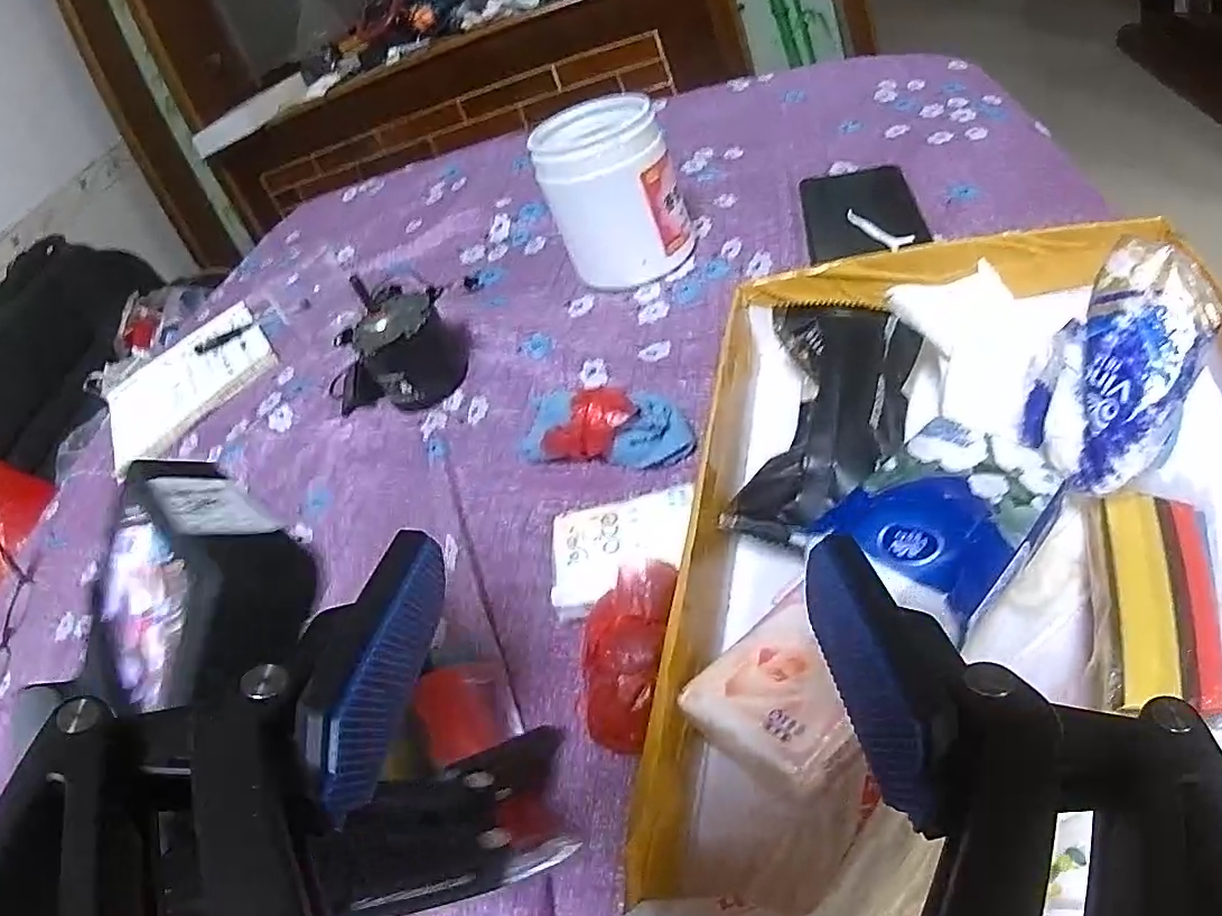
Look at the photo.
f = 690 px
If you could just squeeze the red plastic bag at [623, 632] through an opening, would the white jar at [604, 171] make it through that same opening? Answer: no
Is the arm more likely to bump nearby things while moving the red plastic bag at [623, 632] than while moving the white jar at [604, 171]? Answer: no
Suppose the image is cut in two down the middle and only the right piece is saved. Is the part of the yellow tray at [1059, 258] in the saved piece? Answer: yes
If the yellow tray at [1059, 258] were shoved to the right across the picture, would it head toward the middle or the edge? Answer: the edge
